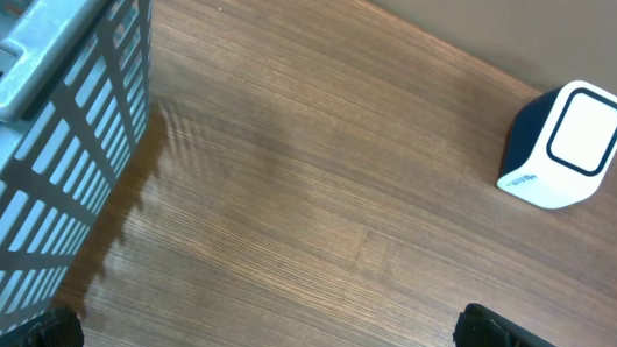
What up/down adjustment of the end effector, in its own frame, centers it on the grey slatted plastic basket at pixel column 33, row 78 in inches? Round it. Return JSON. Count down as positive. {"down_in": -2}
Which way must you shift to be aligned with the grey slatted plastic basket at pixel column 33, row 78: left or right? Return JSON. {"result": "left"}
